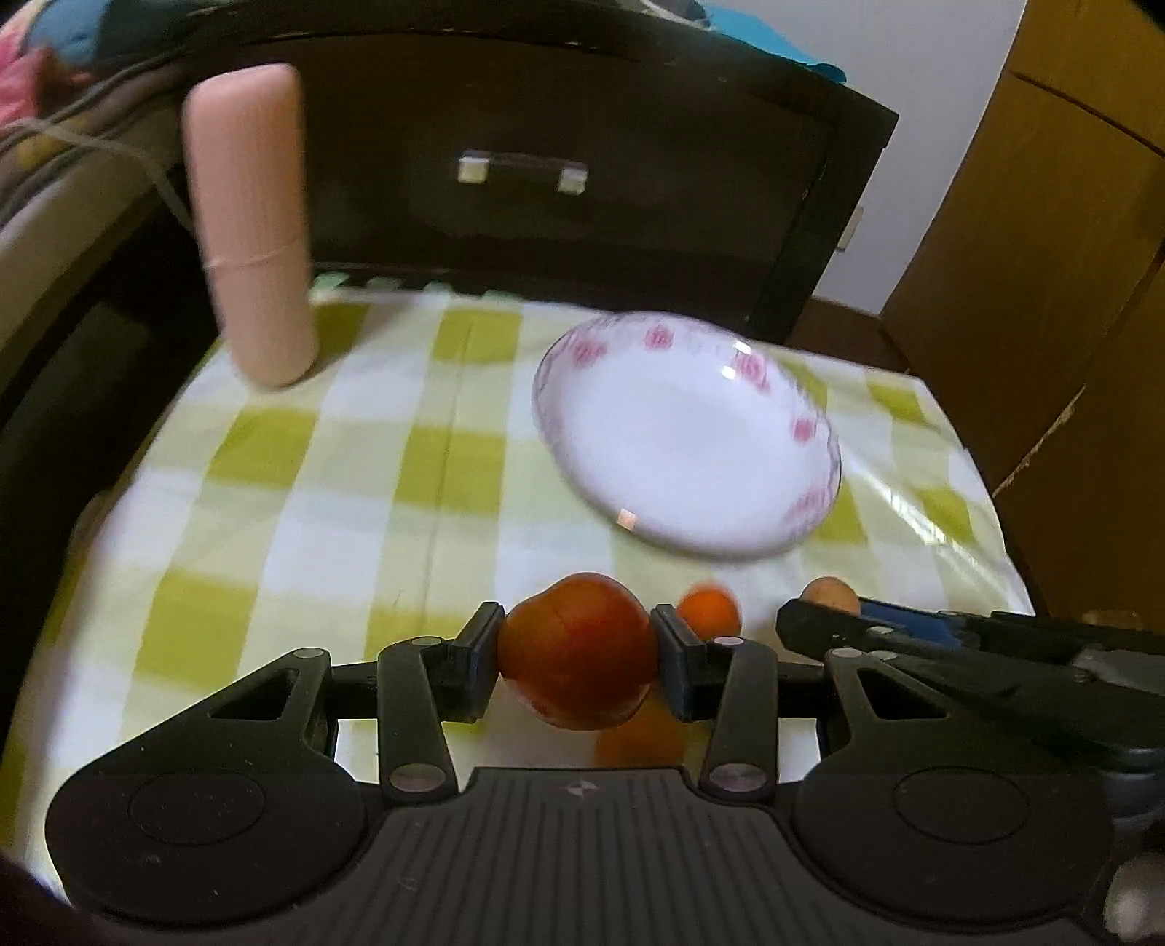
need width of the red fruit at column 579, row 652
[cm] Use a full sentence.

Side to side, the width of the red fruit at column 579, row 652 is about 3.8 centimetres.

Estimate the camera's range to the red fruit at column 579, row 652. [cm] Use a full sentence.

The red fruit at column 579, row 652 has a depth from the camera of 12.4 centimetres.

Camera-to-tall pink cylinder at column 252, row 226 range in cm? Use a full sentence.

Measured from the camera, the tall pink cylinder at column 252, row 226 is 21.0 centimetres away.

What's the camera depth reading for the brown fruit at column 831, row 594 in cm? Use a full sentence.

Along the camera's viewing axis, the brown fruit at column 831, row 594 is 18.2 centimetres out.

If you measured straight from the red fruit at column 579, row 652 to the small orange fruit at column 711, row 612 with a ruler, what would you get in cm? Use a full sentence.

The direct distance between the red fruit at column 579, row 652 and the small orange fruit at column 711, row 612 works out to 12.7 centimetres.

